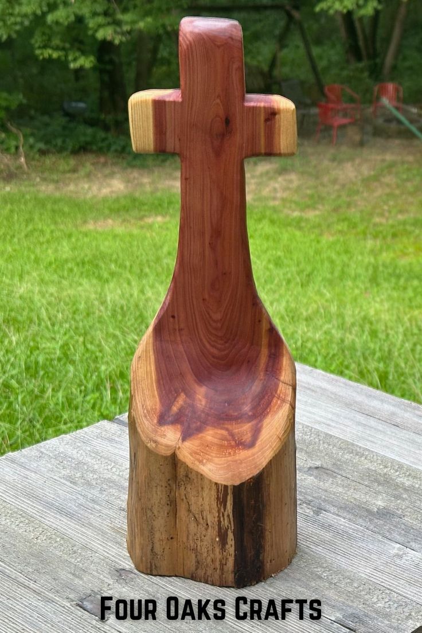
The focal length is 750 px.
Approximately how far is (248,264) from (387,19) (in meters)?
15.8

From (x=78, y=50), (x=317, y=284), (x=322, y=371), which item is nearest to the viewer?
(x=322, y=371)

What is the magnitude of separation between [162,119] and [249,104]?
185mm

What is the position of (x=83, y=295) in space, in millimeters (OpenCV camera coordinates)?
(-761, -125, 4484)

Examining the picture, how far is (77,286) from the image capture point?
15.5 feet

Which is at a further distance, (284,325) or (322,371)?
(284,325)

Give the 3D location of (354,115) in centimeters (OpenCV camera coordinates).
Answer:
(225, -315, 1175)

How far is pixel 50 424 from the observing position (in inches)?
117

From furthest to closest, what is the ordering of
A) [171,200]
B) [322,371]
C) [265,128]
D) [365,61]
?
[365,61], [171,200], [322,371], [265,128]

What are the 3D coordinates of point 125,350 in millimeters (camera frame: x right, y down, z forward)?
(-415, 162, 3621)

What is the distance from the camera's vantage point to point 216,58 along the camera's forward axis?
5.06 ft

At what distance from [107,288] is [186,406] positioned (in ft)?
10.0

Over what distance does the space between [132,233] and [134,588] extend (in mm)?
5104

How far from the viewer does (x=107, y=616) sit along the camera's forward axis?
61.7 inches

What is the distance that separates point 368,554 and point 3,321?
2671 millimetres

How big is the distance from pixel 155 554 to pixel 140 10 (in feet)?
26.8

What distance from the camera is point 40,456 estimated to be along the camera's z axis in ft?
7.16

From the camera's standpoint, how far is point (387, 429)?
2420 millimetres

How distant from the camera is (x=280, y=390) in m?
1.72

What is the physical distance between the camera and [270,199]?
8297 mm

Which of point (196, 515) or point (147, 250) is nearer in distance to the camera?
point (196, 515)

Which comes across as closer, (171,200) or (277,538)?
(277,538)

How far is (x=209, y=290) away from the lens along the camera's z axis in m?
1.68
